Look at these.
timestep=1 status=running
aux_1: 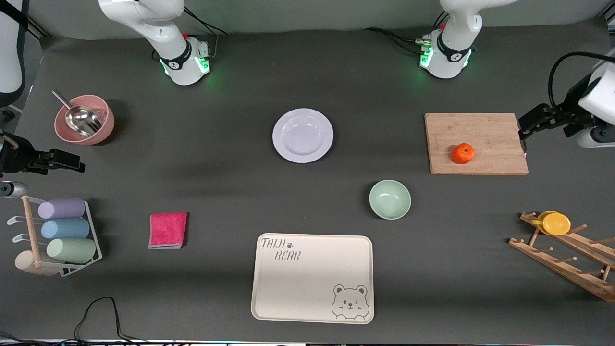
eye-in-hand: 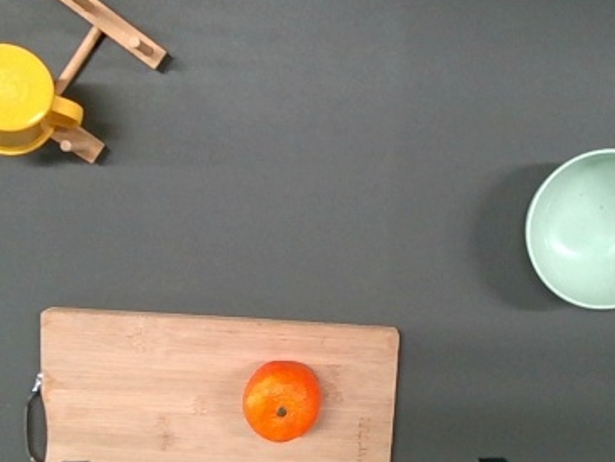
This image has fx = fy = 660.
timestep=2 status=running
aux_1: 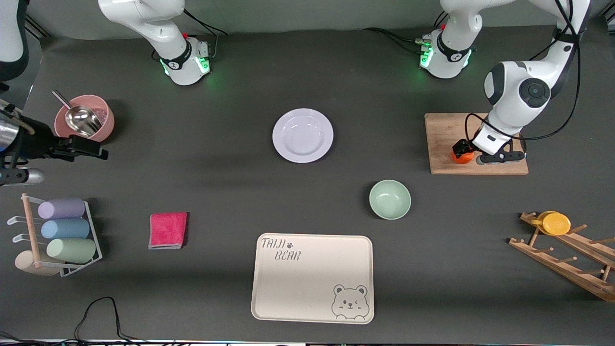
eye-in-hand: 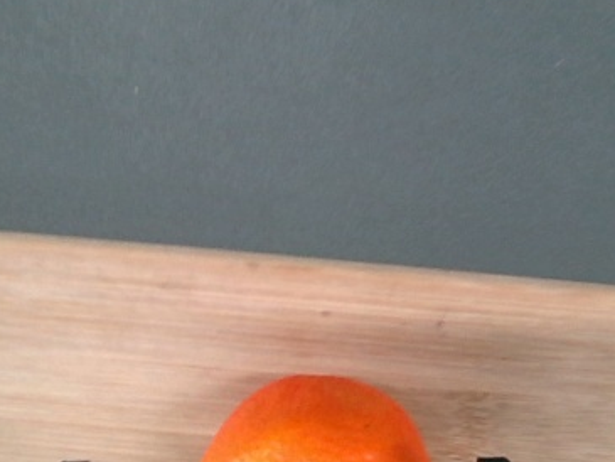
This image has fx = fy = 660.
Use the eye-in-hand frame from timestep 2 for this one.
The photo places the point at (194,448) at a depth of 21 cm.
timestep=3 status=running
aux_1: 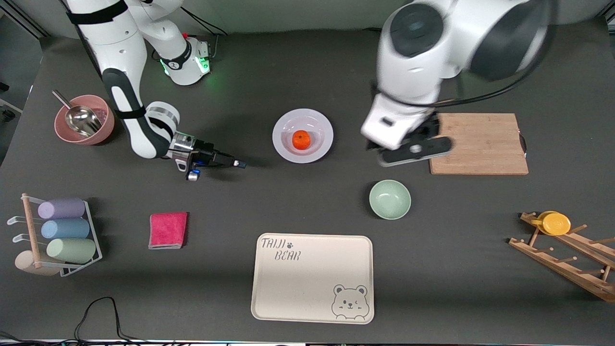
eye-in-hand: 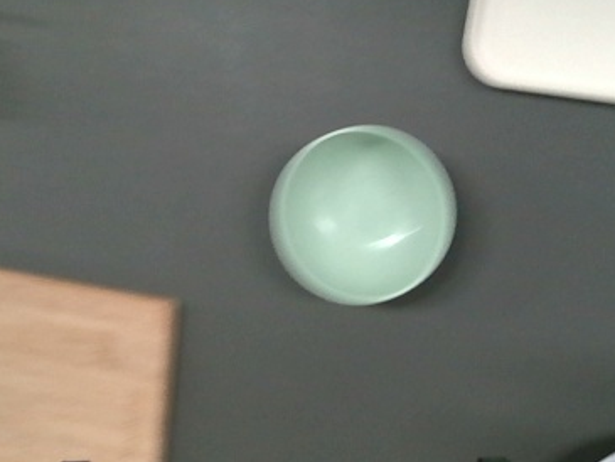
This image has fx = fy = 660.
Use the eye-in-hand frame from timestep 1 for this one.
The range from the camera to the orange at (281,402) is 55 cm.
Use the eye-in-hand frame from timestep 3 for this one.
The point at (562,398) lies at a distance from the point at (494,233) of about 15 cm.
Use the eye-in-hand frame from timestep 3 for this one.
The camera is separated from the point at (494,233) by 53 cm.
